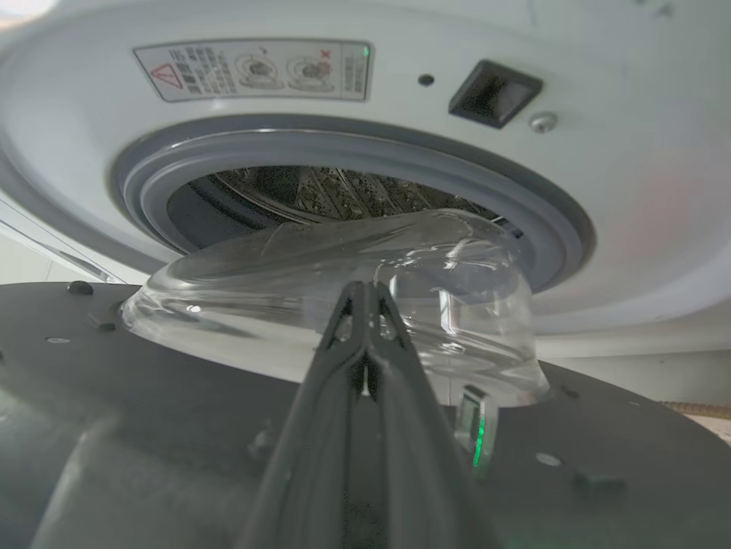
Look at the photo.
1. What's the depth to the spot at [464, 87]? (Unit: cm) No need to be exact.
12
2. Tell me how far into the scene the spot at [678, 220] sits, measured from the camera. (Unit: cm) No need to be exact.
18
3. Give the depth of the spot at [542, 106] relative to the camera. (Unit: cm) No need to be exact.
12
4. i need the depth for the spot at [587, 165]
(Unit: cm) No need to be exact.
15
5. For my depth test, please say which of the spot at [118, 72] and the spot at [572, 263] is the farther object.
spot at [572, 263]
6. how far away is the spot at [233, 40] from the camera in this shot
(Unit: cm) No need to be exact.
11
